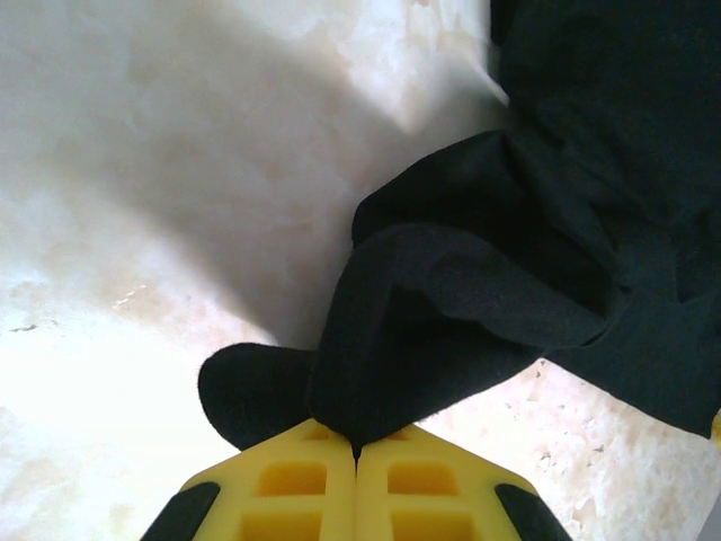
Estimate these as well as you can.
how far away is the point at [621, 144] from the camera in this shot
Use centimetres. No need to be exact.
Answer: 18 centimetres.
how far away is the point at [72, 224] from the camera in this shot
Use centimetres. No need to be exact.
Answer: 14 centimetres.
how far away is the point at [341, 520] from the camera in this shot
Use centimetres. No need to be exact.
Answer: 6 centimetres.
